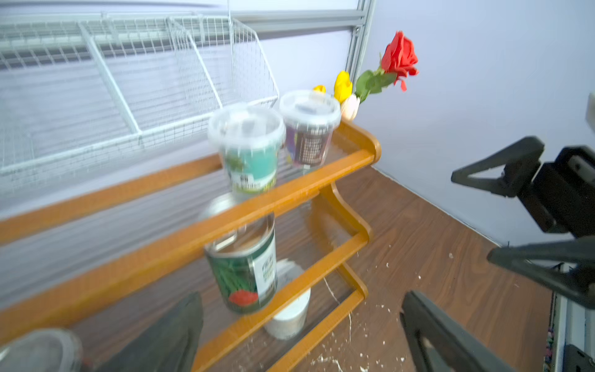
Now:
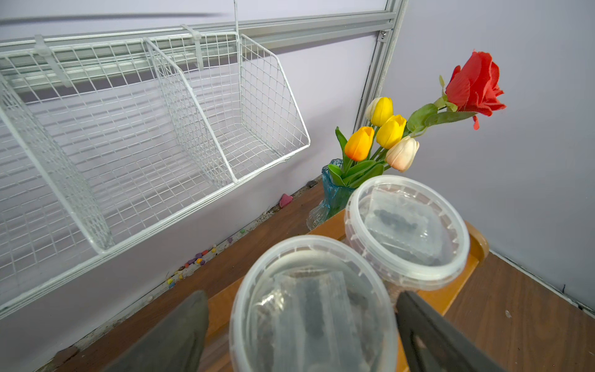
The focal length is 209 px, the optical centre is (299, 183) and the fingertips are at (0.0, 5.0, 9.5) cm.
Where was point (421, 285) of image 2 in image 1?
[307, 127]
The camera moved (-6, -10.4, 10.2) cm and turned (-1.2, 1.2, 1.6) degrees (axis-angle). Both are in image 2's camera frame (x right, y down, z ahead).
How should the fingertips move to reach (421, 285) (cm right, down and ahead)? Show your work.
Match in image 1: (307, 127)
Lens distortion: small, but non-square pixels can throw off triangulation
Depth: about 10.6 cm
Right of the camera: about 6.2 cm
Down from the camera: about 4.9 cm
Offset = (right, down, depth) - fingertips = (6.2, 4.9, 10.6) - (0.0, 5.0, 9.5) = (6.2, -0.1, 1.1) cm
Would the fingertips close on that exact spot? no
